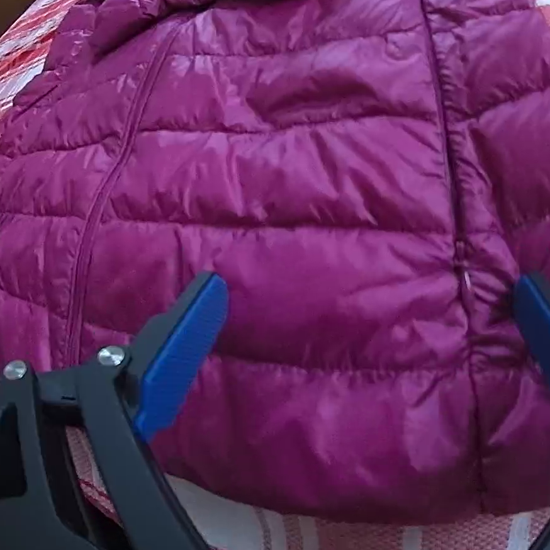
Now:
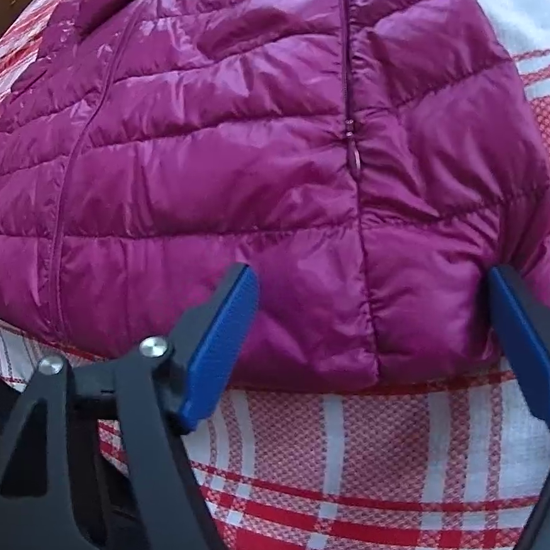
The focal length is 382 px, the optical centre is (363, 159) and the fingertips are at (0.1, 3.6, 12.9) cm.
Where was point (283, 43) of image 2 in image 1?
[370, 127]
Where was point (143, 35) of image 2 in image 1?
[177, 76]
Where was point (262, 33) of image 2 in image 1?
[337, 103]
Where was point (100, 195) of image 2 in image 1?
[131, 287]
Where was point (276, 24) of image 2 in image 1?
[357, 95]
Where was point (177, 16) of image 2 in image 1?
[220, 56]
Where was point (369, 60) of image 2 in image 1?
[478, 169]
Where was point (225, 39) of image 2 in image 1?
[287, 101]
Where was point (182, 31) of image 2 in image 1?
[227, 78]
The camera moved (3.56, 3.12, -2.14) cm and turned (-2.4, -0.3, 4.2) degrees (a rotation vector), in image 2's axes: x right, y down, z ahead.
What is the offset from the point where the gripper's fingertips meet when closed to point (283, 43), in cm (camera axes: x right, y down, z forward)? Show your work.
Same point in image 1: (370, 127)
Lens distortion: small
With the camera's turn undone = (370, 127) rotated by (2.4, 0.3, -4.2) degrees = (369, 110)
Parallax in x = 369 - 283 = 86 px
Pixels from centre = 369 - 363 = 6 px
Depth = (focal length * move right - pixels from centre * move ahead) / parallax = (382 * 3.56 - 6 * (-2.14)) / 86 = (1359.92 - (-12.84)) / 86 = 1372.76 / 86 = 16.0 cm
Right of the camera ≈ -3.5 cm
Down from the camera ≈ -5.0 cm
Offset = (right, down, depth) - fingertips = (-3.5, -5.0, 16.0) - (0.1, 3.6, 12.9) = (-3.6, -8.6, 3.1) cm
If I closed now, would that point be between the fingertips? no
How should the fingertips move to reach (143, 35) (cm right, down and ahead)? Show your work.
Same point in image 1: (177, 76)
Lens distortion: too large to triangulate
Depth by eye ≈ 18.9 cm
Right of the camera ≈ -12.9 cm
Down from the camera ≈ -7.3 cm
Offset = (right, down, depth) - fingertips = (-12.9, -7.3, 18.9) - (0.1, 3.6, 12.9) = (-13.0, -10.9, 6.0) cm
If I closed now, would that point be between the fingertips? no
